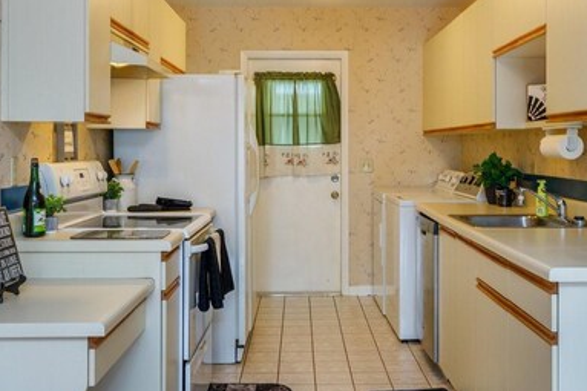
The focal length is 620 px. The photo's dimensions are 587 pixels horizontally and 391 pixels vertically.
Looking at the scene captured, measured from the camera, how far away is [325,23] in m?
4.96

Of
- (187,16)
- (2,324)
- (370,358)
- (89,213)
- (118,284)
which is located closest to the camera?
(2,324)

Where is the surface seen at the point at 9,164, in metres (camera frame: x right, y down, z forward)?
(-1.06, -0.12, 2.40)

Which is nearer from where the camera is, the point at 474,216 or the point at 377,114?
the point at 474,216

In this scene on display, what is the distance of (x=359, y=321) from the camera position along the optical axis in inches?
176

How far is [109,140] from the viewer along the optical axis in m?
3.57

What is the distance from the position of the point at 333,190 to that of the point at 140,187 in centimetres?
200

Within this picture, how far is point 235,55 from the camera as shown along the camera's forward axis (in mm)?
4971

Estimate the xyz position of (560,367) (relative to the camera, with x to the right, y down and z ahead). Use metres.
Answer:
(0.76, 0.49, 1.77)

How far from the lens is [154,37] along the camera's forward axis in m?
3.32

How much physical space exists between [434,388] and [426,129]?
2.21 meters

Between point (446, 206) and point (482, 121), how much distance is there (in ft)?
1.81

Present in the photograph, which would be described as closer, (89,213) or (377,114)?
(89,213)

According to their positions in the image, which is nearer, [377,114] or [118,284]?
[118,284]

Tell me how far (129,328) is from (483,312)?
4.37 feet

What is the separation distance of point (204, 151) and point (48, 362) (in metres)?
1.89

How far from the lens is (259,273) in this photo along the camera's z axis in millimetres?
5171

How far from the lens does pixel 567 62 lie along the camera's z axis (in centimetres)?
218

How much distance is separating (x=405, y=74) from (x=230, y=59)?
1423 mm

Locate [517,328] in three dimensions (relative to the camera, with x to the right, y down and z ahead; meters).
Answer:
(0.74, 0.44, 2.06)

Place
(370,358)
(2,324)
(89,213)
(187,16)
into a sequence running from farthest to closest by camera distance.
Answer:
(187,16)
(370,358)
(89,213)
(2,324)

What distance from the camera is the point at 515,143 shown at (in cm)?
381

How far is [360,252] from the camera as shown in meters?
5.15
